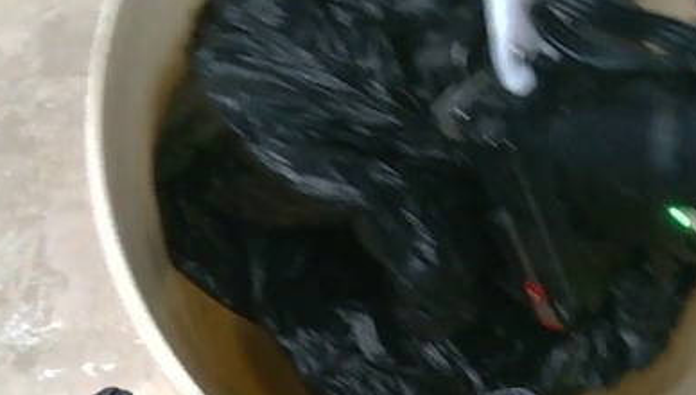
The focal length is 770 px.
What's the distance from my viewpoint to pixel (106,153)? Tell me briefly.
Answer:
Around 21.1 cm.
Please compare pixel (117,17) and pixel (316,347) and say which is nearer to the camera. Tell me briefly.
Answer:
Pixel (117,17), by the look of it.
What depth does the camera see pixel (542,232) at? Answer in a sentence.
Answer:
That's 22.1 cm.
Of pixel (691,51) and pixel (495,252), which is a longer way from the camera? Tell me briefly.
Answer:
pixel (495,252)
